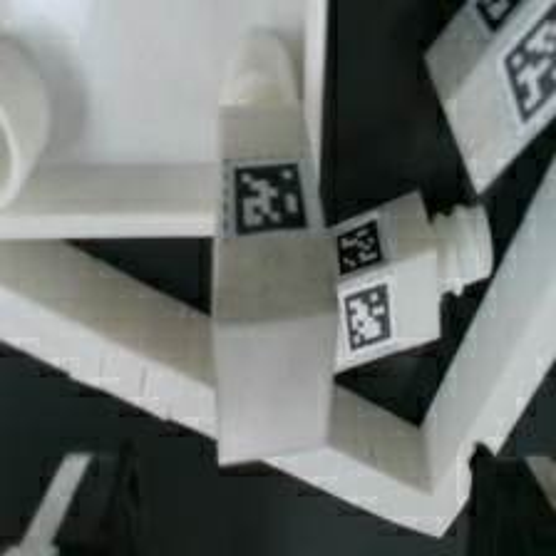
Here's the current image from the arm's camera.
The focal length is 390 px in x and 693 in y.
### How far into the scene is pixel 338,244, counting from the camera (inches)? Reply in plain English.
Measured from the camera, pixel 338,244 is 7.6 in away.

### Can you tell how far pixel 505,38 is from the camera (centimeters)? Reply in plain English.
Measured from the camera, pixel 505,38 is 14.0 cm away.

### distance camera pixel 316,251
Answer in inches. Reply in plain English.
The z-distance from the camera to pixel 316,251 is 4.0 in.

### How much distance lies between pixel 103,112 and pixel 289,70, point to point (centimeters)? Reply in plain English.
From pixel 103,112 to pixel 289,70 it is 8.7 cm.

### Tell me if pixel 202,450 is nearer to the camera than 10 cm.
No

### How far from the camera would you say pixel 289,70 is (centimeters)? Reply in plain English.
The camera sees pixel 289,70 at a depth of 15.9 cm.

